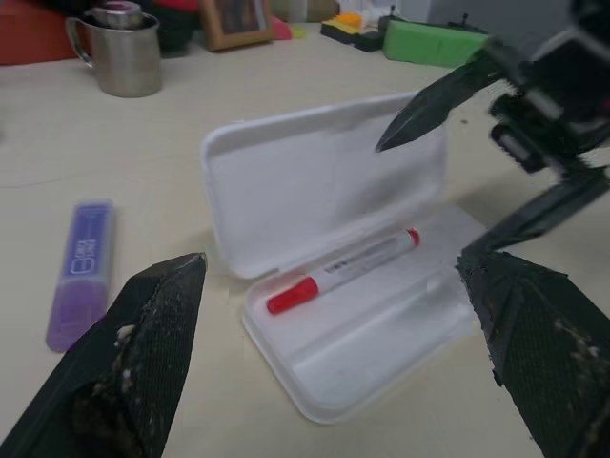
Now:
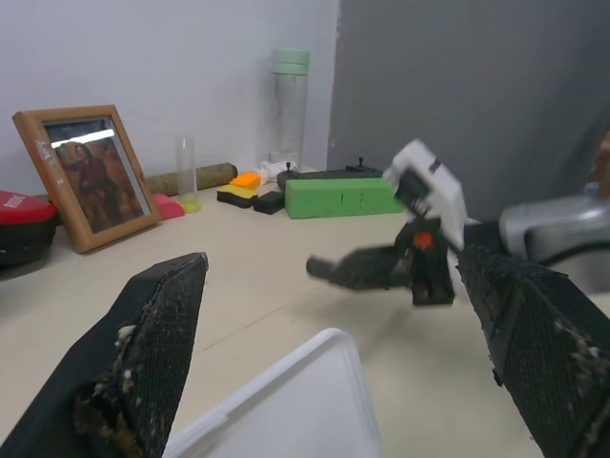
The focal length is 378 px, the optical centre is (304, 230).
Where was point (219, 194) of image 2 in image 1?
[323, 27]
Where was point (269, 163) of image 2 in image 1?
[372, 6]
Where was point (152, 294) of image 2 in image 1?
on the gripper
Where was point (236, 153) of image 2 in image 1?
out of view
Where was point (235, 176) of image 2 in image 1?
[339, 13]
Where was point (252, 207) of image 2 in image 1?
[352, 44]
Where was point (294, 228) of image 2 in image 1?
[388, 67]
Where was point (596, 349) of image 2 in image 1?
on the gripper
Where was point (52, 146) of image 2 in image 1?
out of view
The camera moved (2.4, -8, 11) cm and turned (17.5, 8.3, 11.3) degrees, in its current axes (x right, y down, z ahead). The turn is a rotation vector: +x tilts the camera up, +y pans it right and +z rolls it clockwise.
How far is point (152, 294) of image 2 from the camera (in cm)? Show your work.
Same point in image 1: it moves with the camera, so can't triangulate
Estimated depth: about 7.1 cm
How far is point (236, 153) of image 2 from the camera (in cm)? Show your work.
Same point in image 1: out of view, so can't triangulate
Estimated depth: about 80.8 cm
